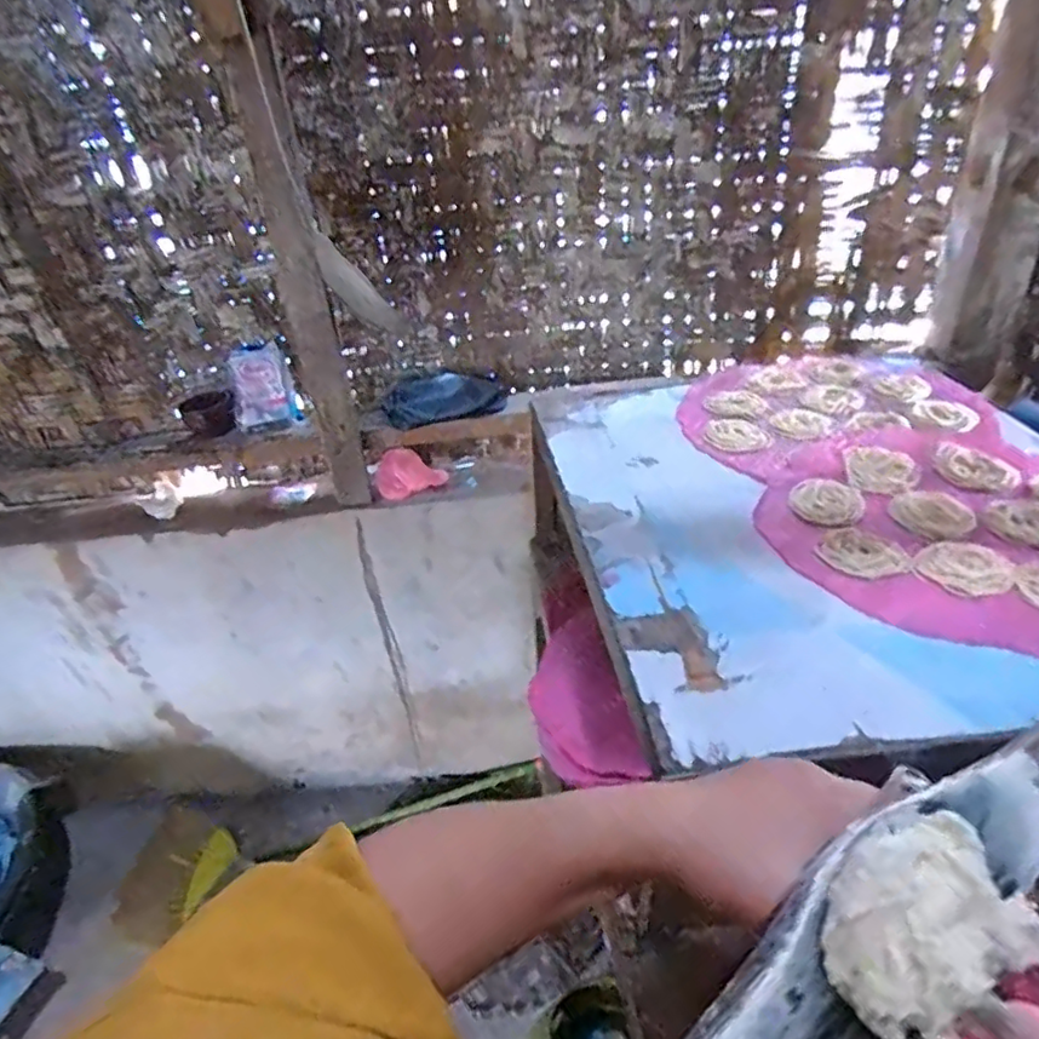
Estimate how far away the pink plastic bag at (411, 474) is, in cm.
117.8
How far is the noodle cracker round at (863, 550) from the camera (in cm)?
63.1
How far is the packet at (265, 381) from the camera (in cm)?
116.1
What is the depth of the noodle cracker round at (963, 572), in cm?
59.8
